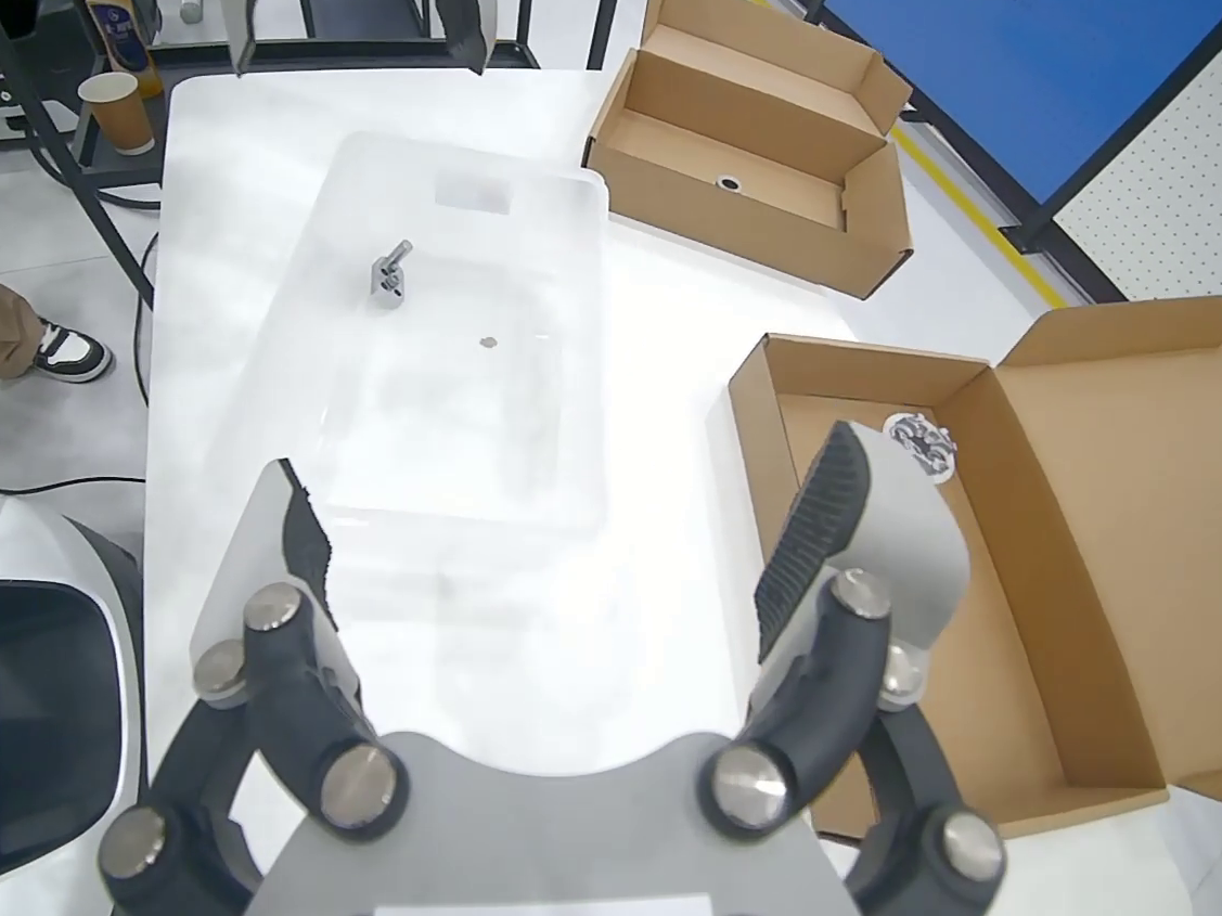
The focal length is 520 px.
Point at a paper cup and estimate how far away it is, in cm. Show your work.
Pixel: (115, 113)
Endpoints: (103, 72), (129, 155)
Size in pixels = √((129 - 103)² + (155 - 72)²) = 87 px
True size ≈ 12.5 cm
Distance from the camera = focal length · true size / size in pixels = 520 · 12.5 / 87 = 74.7 cm
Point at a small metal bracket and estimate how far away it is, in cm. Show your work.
Pixel: (391, 275)
Endpoints: (383, 307), (393, 249)
Size in pixels = √((393 - 383)² + (307 - 249)²) = 59 px
True size ≈ 4.9 cm
Distance from the camera = focal length · true size / size in pixels = 520 · 4.9 / 59 = 43.2 cm
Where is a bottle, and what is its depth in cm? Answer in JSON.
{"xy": [110, 18], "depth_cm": 71.7}
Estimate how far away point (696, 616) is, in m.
0.342
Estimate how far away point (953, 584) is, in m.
0.078
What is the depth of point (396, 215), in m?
0.416
